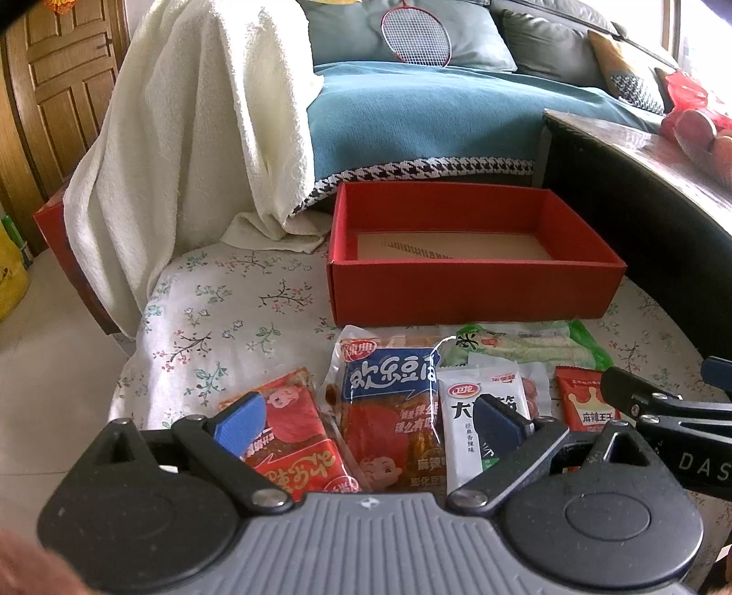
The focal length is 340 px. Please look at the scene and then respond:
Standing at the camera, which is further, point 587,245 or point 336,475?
point 587,245

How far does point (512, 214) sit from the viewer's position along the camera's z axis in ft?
1.372

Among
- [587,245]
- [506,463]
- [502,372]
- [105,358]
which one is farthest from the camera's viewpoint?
[105,358]

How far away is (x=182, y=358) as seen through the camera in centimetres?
27.9

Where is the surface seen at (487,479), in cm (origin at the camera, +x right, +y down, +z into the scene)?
(2.6, 3.5, 6.5)

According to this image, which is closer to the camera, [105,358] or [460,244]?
[460,244]

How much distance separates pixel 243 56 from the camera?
0.257 meters

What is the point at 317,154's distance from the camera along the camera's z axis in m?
0.360

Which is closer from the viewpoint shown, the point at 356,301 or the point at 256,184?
the point at 356,301

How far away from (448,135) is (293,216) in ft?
0.730

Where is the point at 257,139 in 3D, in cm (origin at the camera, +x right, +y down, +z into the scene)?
(-12.0, -19.3, 32.1)

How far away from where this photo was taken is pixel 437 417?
21.5 cm

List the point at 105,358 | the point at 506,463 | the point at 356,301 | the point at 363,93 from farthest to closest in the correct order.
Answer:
1. the point at 105,358
2. the point at 363,93
3. the point at 356,301
4. the point at 506,463

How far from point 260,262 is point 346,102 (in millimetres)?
230

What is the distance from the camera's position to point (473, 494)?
6.0cm

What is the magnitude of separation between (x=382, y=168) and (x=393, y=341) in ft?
0.762

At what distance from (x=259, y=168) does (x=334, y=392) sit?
0.813 ft

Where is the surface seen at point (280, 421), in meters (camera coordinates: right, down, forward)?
(-0.061, 0.073, 0.227)

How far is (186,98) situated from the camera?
273 mm

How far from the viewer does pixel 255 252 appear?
40.0cm

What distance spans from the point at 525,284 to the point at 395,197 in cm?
20.5

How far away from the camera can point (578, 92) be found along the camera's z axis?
538 mm

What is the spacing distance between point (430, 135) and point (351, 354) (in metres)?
0.299
